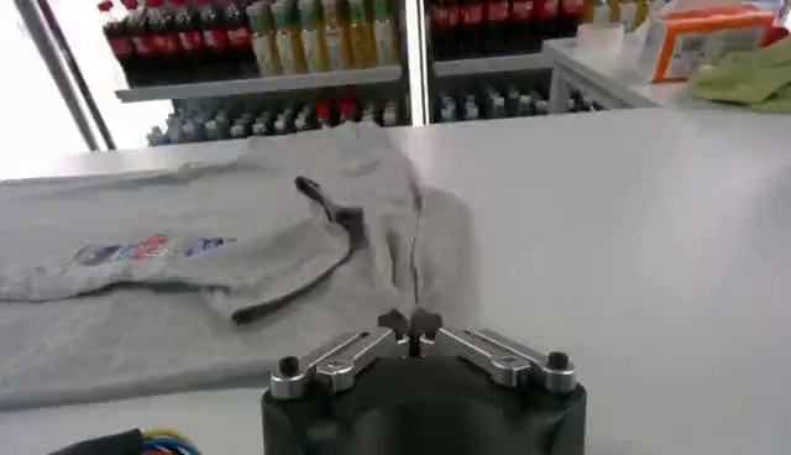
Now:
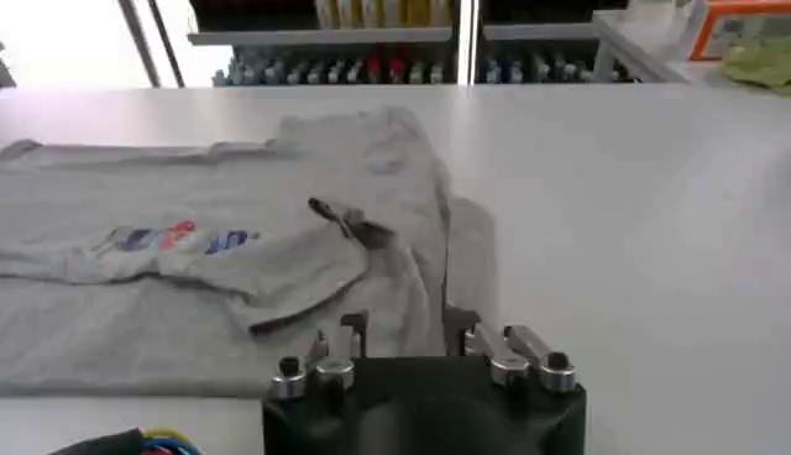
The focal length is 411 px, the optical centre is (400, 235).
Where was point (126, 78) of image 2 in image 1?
[60, 141]
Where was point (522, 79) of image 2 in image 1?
[478, 113]
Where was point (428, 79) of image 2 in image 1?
[381, 121]
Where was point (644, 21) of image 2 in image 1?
[596, 48]
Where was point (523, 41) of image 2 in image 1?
[474, 75]
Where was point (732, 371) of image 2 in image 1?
out of view
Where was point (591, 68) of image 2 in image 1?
[546, 97]
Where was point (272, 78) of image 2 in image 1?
[214, 130]
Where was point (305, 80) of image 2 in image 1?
[250, 131]
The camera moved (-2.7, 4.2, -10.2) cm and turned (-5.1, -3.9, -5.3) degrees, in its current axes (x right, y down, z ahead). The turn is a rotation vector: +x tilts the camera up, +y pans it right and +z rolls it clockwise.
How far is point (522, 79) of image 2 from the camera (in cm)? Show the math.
In image 1: (478, 113)
Lens distortion: small
With the camera's turn undone = (478, 113) rotated by (5.1, 3.9, 5.3) degrees = (524, 79)
Parallax in x = 524 − 522 = 2 px, too small to triangulate
Estimated depth ≈ 135.1 cm
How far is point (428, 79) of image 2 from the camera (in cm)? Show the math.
In image 1: (381, 121)
Lens distortion: small
With the camera's turn undone = (381, 121) rotated by (5.1, 3.9, 5.3) degrees = (421, 81)
Parallax in x = 421 − 428 = -7 px, too small to triangulate
Estimated depth ≈ 139.1 cm
